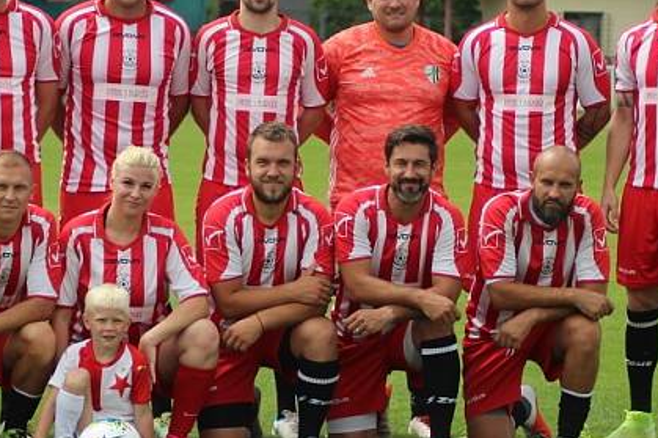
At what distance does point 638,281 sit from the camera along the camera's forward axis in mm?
11746

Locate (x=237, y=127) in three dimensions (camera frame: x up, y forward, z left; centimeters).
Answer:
(36, 1222, 36)

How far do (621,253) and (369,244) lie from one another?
4.40 ft

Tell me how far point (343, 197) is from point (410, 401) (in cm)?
108

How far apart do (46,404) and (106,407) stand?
0.83ft

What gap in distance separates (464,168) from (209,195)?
64.4 ft

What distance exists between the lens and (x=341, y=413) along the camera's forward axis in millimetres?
11034

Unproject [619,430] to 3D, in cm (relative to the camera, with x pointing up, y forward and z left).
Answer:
(-78, 1152, -107)

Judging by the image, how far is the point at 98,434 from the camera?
10047 millimetres

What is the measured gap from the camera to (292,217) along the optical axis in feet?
36.0

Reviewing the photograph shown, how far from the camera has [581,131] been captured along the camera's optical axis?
40.4ft

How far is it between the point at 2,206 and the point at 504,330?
71.2 inches

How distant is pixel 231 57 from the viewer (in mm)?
12178

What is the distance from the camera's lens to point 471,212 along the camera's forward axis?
12175 millimetres

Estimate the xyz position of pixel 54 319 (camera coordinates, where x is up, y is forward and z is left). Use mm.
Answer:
(-354, 10935, 969)

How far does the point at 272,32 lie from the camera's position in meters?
12.1

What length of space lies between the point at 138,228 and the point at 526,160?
1699mm

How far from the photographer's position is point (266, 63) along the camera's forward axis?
39.9 feet
